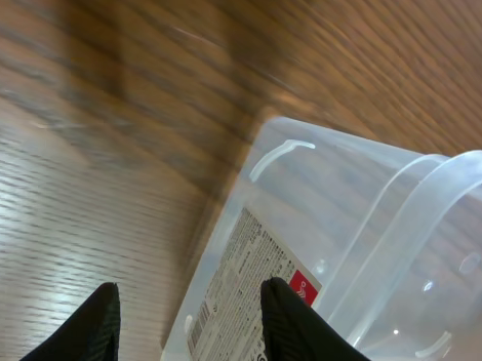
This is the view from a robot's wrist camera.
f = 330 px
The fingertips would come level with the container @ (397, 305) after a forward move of 121 mm.
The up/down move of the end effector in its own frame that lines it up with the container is 136 mm down.
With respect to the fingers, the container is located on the right.
